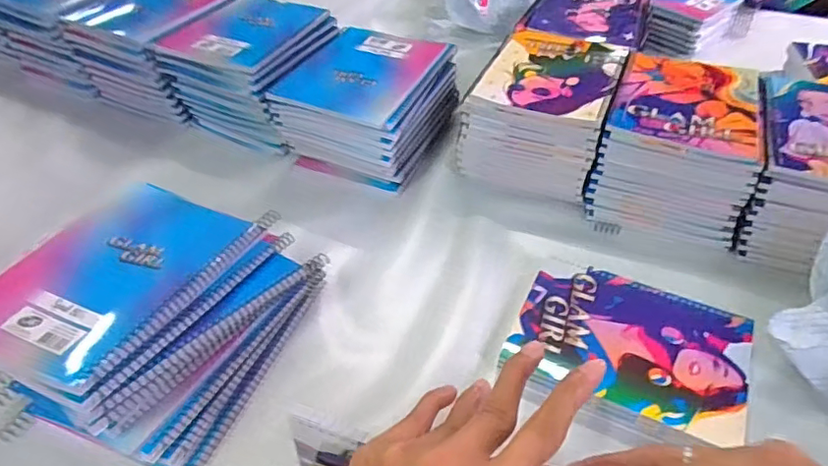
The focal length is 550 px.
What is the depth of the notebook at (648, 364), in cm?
49.6
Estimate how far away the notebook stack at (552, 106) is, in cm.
70.1
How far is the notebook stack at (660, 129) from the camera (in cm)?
65.0
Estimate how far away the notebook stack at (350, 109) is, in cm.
71.9
